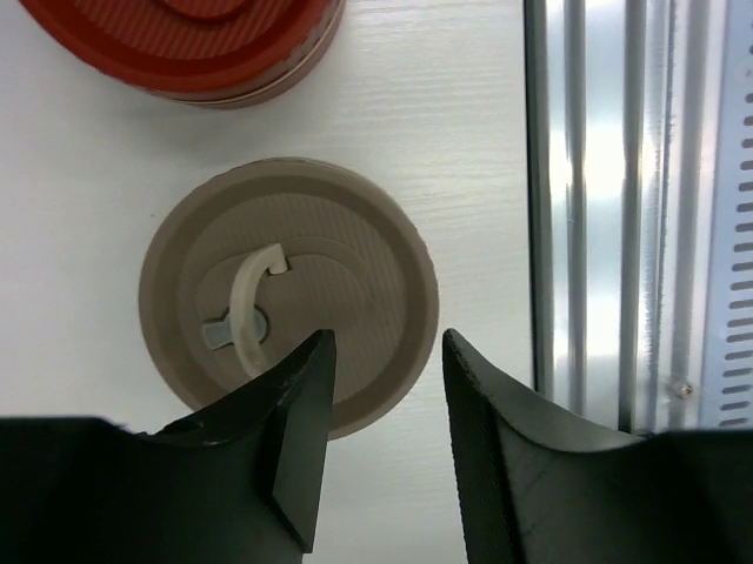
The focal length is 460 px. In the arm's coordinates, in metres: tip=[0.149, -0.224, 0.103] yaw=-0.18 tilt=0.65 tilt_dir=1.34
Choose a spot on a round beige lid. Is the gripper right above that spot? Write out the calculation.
Round beige lid: pixel (294, 240)
Where the gripper would land: (382, 312)
Gap right in the picture ≈ -0.033 m
Gap up in the picture ≈ 0.030 m
Picture right, in the arm's axes = (cos(yaw), sin(yaw)) = (cos(-0.18), sin(-0.18)) = (0.984, -0.179)
Picture up, in the arm's axes = (-sin(yaw), cos(yaw)) = (0.179, 0.984)
Move = gap right · picture right + gap up · picture up = -0.033 · (0.984, -0.179) + 0.030 · (0.179, 0.984) = (-0.027, 0.035) m
Goal = tip + move = (0.149, -0.224) + (-0.027, 0.035) = (0.122, -0.189) m
Distance to move = √((-0.027)² + 0.035²) = 0.044 m
Lined up (within 0.02 m)? 0.044 ≥ 0.02, so no
